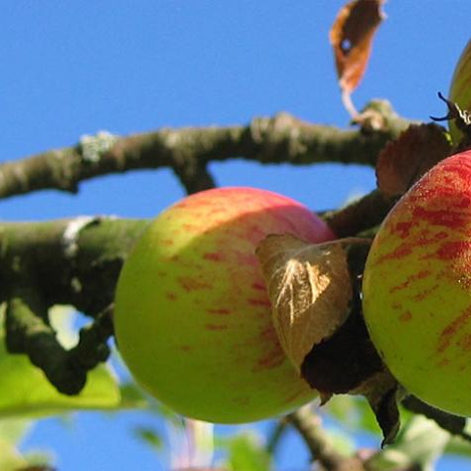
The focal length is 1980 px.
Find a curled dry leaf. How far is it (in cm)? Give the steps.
Location: (328, 322)
Edges: (282, 234), (388, 440)
Apparent size = √((388 − 282)² + (440 − 234)²) = 232 px
Physical size ≈ 5.5 cm
Distance = focal length × physical size ÷ apparent size = 1980 × 5.5 ÷ 232 = 46.9 cm
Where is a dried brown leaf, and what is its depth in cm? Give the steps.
Location: (305, 290)
Edges: (300, 238), (301, 363)
Apparent size = √((301 − 300)² + (363 − 238)²) = 125 px
Physical size ≈ 2.9 cm
Distance = focal length × physical size ÷ apparent size = 1980 × 2.9 ÷ 125 = 45.9 cm
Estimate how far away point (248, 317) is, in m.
0.51
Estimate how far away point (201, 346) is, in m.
0.51
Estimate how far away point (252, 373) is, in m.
0.51
